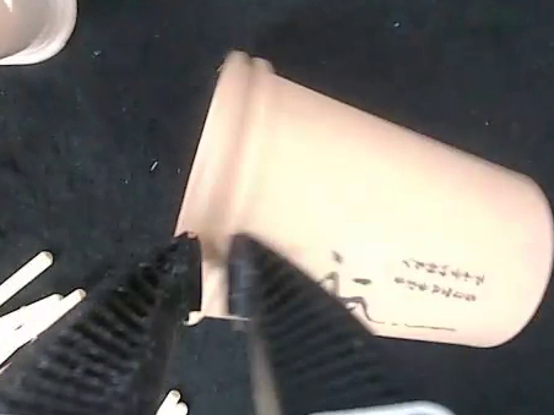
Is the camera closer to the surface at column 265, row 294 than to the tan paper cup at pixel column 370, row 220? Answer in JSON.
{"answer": true}
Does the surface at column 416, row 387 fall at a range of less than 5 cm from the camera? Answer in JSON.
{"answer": false}
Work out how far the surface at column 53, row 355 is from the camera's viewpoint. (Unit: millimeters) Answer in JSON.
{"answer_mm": 92}
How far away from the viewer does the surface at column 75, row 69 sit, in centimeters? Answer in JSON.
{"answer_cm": 17.3}
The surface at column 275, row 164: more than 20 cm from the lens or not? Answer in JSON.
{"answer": false}
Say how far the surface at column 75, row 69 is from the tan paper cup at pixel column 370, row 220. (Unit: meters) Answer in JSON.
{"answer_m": 0.104}
